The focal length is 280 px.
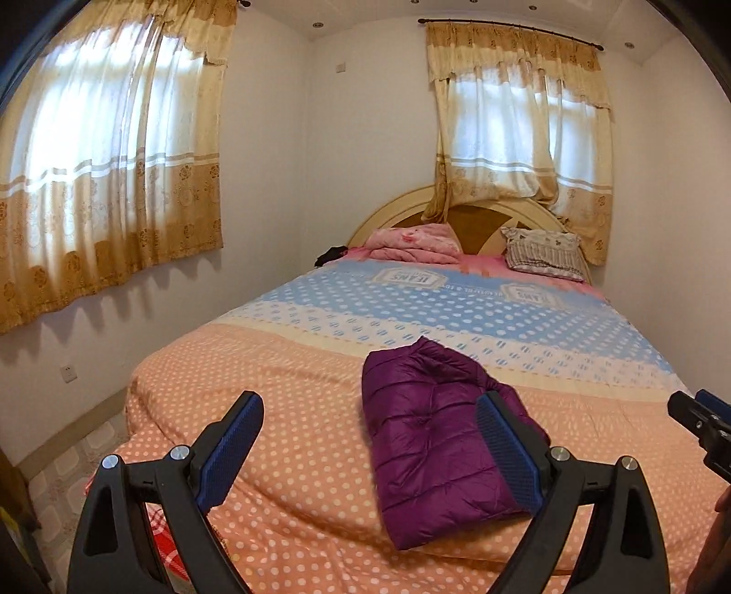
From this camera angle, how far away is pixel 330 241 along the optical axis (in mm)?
2429

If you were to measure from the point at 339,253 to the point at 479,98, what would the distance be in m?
1.65

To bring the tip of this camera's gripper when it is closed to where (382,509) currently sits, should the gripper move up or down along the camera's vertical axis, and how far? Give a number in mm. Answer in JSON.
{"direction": "down", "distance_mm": 206}

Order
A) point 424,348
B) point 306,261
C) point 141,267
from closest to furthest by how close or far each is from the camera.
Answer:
point 424,348, point 141,267, point 306,261

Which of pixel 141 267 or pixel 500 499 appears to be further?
pixel 141 267

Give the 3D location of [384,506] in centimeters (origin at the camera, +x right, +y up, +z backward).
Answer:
(1.9, -23.4, -28.6)

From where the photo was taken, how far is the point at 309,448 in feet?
1.32

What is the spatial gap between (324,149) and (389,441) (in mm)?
2456

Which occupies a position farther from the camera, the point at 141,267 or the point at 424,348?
the point at 141,267

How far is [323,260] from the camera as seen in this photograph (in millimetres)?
2126

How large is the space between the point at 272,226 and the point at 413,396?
82.86 inches

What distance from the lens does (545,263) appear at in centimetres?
153.3

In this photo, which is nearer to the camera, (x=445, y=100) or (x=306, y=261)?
(x=445, y=100)

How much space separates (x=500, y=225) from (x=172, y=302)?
224.6 centimetres

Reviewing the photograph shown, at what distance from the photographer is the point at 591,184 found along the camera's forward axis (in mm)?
1423

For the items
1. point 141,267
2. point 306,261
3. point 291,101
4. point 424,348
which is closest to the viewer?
point 424,348

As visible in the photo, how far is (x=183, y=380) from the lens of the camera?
1.695ft

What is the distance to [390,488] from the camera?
0.29 metres

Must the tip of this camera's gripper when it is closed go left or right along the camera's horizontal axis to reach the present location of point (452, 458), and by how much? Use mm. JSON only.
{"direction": "right", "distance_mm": 102}

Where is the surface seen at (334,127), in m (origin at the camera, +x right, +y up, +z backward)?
(-0.298, 1.617, -2.038)

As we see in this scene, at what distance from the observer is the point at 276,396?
51.6 cm

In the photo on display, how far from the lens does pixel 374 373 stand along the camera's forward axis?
0.45 m

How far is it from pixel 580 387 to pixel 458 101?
6.738 feet

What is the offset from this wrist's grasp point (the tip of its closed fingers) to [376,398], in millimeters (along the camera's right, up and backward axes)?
(12, -91, -282)

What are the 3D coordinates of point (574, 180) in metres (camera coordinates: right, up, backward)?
(1.519, 0.989, -1.489)

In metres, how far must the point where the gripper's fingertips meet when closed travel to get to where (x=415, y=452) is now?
0.25

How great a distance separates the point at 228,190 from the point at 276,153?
60.6 centimetres
